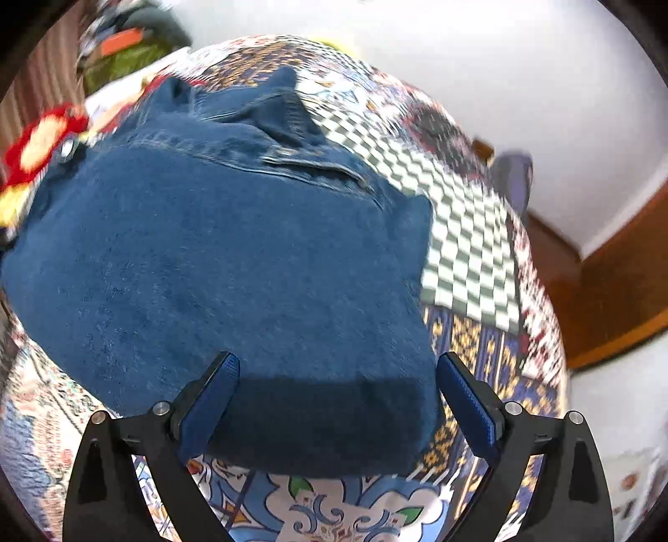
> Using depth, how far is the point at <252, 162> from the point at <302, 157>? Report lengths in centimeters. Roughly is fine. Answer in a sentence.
The straight-line distance between the point at <252, 162> and the point at <302, 157> is 3 centimeters.
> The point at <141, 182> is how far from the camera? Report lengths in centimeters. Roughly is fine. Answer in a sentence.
The point at <141, 182> sits 13 centimeters from the camera.
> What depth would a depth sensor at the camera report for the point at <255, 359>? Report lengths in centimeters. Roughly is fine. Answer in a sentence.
The distance between the lens and the point at <255, 359> is 11 centimeters.
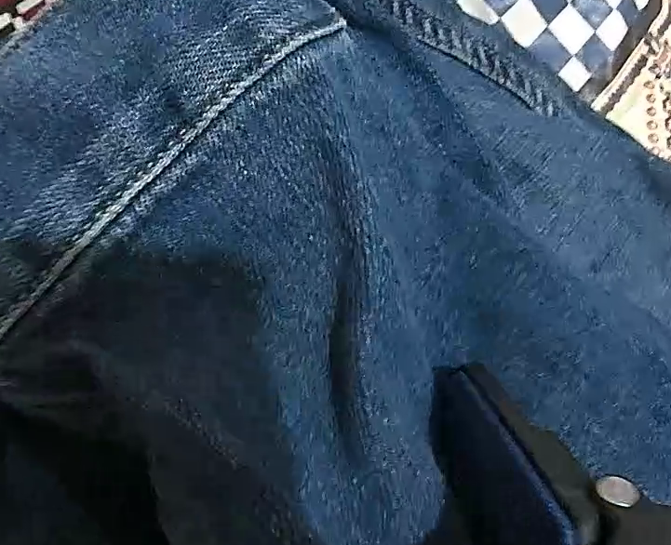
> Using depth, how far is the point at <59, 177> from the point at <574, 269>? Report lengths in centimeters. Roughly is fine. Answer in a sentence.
The straight-line distance between the point at <59, 177> and the point at <574, 269> is 13 centimeters.
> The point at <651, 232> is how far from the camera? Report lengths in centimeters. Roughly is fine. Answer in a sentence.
The point at <651, 232> sits 16 centimeters from the camera.
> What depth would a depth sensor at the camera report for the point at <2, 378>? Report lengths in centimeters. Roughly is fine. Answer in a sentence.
The distance between the lens and the point at <2, 378> is 8 centimeters.
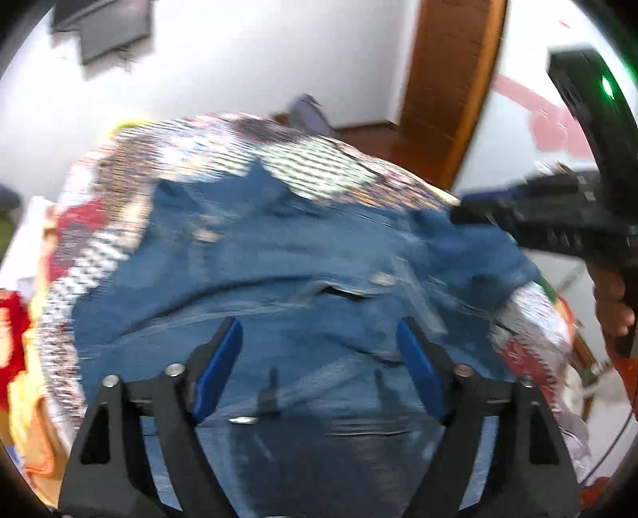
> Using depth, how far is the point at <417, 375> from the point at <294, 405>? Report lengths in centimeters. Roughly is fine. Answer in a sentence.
The straight-line distance between the point at <417, 375> and the point at <294, 405> is 14 centimeters.
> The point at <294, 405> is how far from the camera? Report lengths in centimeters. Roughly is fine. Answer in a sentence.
The point at <294, 405> sits 18 centimeters from the camera.
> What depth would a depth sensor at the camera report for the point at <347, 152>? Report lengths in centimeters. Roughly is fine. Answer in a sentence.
The distance between the lens and the point at <347, 152> is 48 centimeters.
